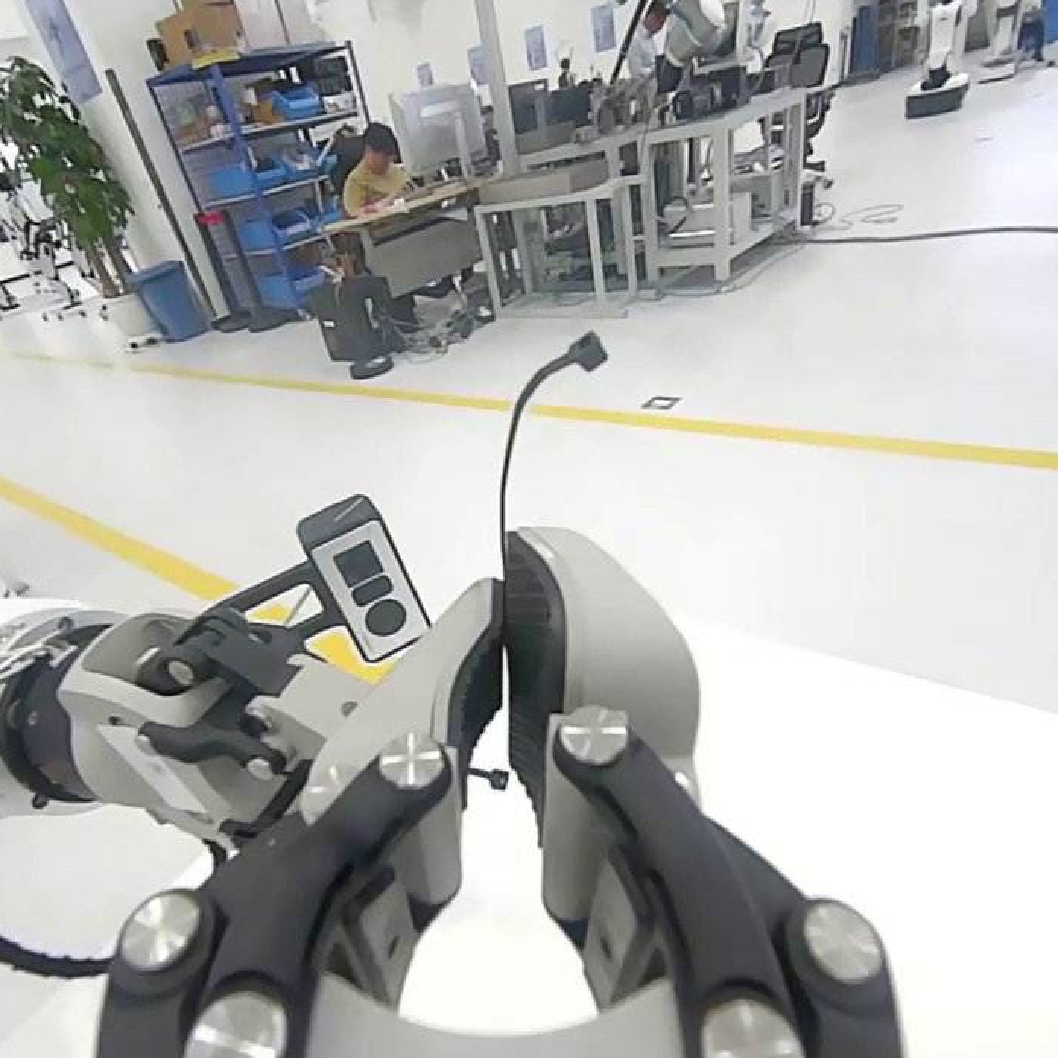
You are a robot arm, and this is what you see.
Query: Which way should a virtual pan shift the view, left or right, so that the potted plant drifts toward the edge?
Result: Right.
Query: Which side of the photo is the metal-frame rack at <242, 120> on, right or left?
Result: Left.
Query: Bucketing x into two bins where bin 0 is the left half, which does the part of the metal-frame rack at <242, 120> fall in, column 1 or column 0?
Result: Column 0.
